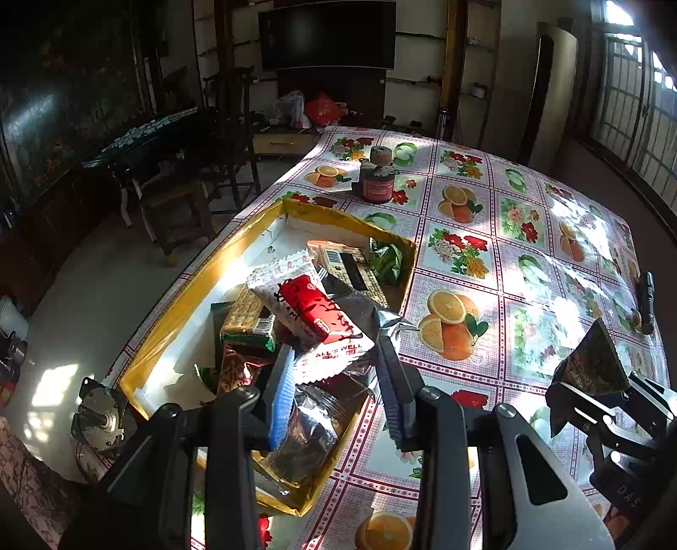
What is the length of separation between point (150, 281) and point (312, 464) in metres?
1.55

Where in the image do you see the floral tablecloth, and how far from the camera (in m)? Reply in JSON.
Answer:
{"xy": [487, 237], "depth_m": 0.357}

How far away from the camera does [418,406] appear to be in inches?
2.95

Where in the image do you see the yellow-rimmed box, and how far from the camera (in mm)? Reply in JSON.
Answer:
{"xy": [191, 292], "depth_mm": 228}

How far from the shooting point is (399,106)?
1891 millimetres

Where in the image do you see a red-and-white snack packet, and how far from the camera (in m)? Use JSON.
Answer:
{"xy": [313, 309], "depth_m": 0.114}

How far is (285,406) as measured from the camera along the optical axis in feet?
0.27

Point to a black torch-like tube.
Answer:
(645,305)

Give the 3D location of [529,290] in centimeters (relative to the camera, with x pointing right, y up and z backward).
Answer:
(26.3, -1.4, -28.4)

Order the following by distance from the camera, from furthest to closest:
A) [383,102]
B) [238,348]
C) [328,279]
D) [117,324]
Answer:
[383,102]
[117,324]
[328,279]
[238,348]

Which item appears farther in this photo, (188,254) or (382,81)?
(382,81)

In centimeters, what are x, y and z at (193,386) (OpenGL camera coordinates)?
(-13.3, -10.0, -20.3)

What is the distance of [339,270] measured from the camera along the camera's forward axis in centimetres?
25.9

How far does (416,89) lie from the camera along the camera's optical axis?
1721 millimetres

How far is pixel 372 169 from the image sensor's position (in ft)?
1.23

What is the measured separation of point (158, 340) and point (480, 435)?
0.815ft

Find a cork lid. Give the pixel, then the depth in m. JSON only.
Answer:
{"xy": [381, 155], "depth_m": 0.346}

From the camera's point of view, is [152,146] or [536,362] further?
[152,146]

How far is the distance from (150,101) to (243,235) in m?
3.27

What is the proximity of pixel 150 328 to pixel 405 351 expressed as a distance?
0.28 meters

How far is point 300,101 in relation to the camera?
1.83m

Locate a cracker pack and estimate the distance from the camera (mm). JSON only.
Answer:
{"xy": [250, 313], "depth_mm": 210}

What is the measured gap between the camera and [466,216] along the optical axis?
388 mm
